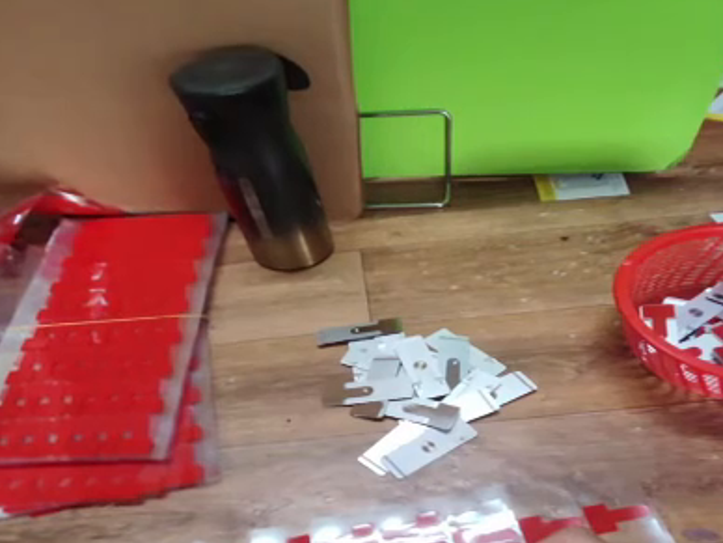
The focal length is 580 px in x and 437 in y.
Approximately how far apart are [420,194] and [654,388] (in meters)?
0.315

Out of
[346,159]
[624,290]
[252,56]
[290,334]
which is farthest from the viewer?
[346,159]

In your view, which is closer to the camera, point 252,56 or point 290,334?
point 252,56

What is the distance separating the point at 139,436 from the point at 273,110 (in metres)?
0.289

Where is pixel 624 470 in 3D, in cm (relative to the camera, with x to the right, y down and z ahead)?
(16.1, 15.7, 32.5)

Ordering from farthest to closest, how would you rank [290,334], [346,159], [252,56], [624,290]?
[346,159] → [290,334] → [252,56] → [624,290]

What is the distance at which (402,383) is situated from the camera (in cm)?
38.8

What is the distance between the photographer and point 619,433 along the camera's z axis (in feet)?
1.141

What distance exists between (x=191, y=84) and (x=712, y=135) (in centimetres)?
50.1

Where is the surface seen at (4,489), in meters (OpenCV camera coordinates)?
(-0.235, 0.185, 0.354)

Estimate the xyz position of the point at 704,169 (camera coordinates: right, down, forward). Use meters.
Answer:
(0.319, -0.120, 0.584)

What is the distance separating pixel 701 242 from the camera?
417 mm

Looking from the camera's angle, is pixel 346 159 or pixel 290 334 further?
pixel 346 159

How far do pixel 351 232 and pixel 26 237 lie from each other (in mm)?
328

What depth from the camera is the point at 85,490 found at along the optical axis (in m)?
0.346

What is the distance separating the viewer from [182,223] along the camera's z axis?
1.853ft

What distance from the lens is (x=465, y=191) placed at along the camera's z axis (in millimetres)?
593

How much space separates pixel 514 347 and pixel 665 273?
12.6 centimetres

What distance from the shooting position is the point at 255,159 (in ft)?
1.414

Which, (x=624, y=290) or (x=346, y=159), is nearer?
(x=624, y=290)

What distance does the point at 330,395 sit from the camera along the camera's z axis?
394 mm

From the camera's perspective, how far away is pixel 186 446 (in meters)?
0.369

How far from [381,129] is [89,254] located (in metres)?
0.304
